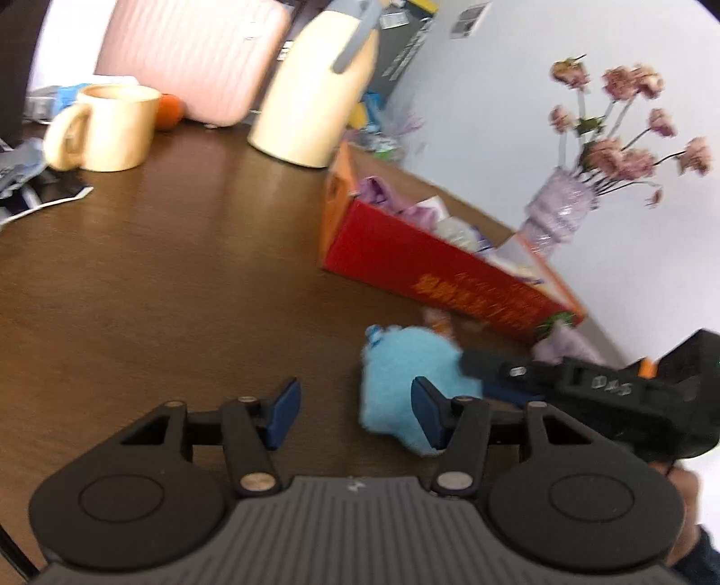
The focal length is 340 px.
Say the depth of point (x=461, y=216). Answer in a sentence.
Its depth is about 0.501 metres.
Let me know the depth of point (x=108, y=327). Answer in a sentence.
Point (x=108, y=327) sits about 0.148 metres away.
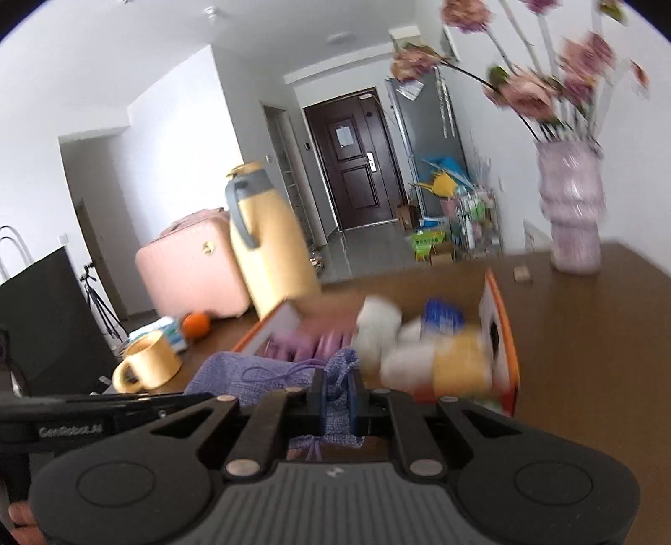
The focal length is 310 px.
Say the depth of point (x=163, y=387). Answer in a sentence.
Its depth is about 0.496 metres.
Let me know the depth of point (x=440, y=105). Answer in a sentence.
Point (x=440, y=105) sits about 2.424 metres away.
